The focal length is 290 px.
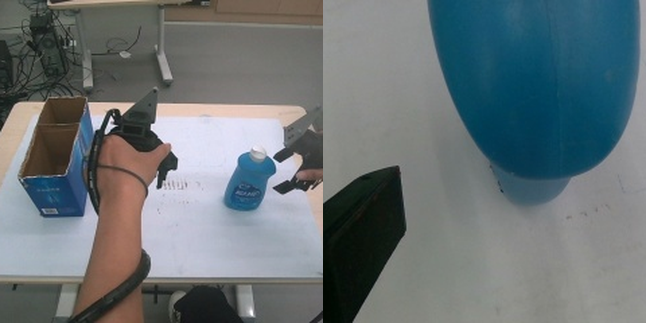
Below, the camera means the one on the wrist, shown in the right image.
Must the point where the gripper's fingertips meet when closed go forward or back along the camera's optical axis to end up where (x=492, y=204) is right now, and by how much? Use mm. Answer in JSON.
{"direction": "forward", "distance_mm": 110}

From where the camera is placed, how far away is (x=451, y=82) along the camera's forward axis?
7.4 centimetres

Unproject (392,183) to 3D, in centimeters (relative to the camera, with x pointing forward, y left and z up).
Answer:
(9.0, 2.7, -0.7)

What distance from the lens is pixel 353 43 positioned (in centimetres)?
26.4

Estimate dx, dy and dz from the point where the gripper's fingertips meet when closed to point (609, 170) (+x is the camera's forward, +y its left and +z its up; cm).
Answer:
(10.4, -7.6, 0.0)

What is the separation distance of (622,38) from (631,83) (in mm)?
12

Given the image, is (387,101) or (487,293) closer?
(487,293)

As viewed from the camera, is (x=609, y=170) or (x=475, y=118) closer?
(x=475, y=118)

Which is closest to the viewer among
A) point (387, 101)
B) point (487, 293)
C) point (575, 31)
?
point (575, 31)

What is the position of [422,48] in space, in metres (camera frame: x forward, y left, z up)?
(0.254, 0.053, 0.096)

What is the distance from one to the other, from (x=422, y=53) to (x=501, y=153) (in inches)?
8.15

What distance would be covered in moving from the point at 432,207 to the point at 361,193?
149 millimetres

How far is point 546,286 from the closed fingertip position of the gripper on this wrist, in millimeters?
127

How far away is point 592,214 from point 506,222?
0.064 metres

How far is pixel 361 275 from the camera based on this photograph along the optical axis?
0.240ft

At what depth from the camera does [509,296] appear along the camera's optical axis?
8.11 inches

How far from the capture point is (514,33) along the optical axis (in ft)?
0.197

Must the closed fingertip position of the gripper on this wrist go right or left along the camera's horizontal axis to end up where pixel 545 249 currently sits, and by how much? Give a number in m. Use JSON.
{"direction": "right", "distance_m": 0.027}

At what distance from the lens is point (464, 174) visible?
0.748 ft

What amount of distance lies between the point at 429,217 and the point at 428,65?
0.126 meters

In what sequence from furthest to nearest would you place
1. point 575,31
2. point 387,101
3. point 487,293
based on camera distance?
point 387,101 → point 487,293 → point 575,31

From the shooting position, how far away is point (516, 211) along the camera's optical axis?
8.55 inches

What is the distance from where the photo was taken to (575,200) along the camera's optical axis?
213mm

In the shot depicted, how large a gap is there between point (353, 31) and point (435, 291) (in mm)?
229

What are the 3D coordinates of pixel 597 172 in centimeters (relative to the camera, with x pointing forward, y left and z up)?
(21.6, -8.5, -0.9)

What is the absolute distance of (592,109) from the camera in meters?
0.066

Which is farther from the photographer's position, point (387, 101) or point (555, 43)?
point (387, 101)
